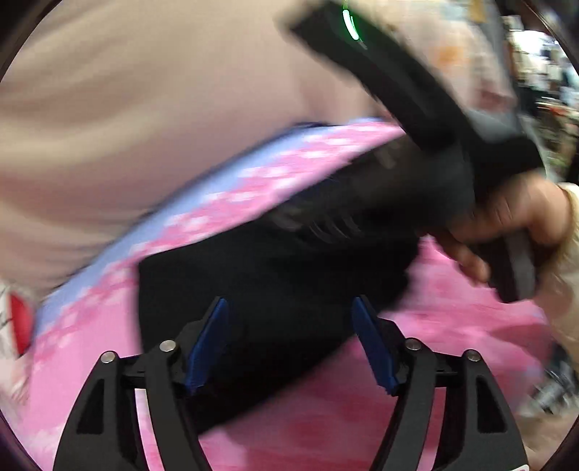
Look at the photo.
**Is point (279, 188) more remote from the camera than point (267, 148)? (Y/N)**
N.

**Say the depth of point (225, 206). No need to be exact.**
40 cm.

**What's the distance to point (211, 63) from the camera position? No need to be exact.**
27 cm.

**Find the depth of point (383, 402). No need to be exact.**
14 cm.

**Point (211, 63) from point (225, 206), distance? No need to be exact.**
27 cm.

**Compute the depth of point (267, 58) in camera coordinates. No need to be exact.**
32 cm.

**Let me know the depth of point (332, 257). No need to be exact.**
24 cm.

